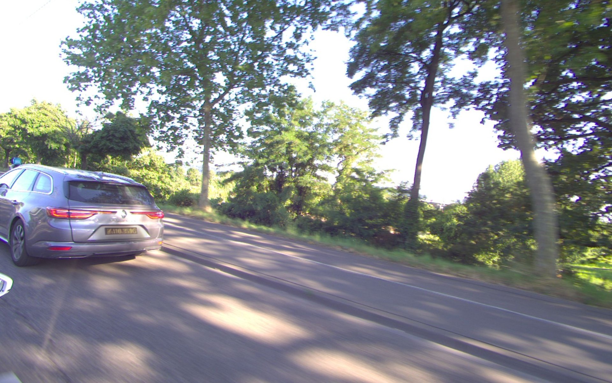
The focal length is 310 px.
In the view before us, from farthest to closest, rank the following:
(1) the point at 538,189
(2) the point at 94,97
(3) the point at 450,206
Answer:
1. (3) the point at 450,206
2. (2) the point at 94,97
3. (1) the point at 538,189

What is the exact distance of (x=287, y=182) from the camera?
2899 centimetres

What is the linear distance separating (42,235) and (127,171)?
90.7 ft

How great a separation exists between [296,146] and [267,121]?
17.1m

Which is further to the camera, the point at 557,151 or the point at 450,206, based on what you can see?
the point at 557,151

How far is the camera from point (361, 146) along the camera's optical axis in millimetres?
26174

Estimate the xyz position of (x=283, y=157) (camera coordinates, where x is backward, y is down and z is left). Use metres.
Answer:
(-27.38, -3.57, 2.09)

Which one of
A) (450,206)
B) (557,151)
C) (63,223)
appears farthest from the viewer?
(557,151)

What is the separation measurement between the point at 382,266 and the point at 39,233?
584cm

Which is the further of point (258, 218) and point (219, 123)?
point (258, 218)

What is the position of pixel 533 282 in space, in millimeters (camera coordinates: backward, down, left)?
(-5977, 1507, -4286)

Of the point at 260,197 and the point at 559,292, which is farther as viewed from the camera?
the point at 260,197

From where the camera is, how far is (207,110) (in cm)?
1196

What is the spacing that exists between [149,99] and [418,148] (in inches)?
483

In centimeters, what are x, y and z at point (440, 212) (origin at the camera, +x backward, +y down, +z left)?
(-1617, 62, -684)

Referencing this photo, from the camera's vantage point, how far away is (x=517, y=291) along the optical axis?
5858 mm

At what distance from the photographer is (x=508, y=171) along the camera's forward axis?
37.0m

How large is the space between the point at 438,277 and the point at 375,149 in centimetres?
2137

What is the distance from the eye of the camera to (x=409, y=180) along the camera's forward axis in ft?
52.3

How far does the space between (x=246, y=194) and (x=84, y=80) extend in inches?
742

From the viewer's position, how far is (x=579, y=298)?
5560 millimetres

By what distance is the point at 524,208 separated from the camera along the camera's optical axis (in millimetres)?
13870

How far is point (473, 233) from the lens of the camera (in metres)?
13.9
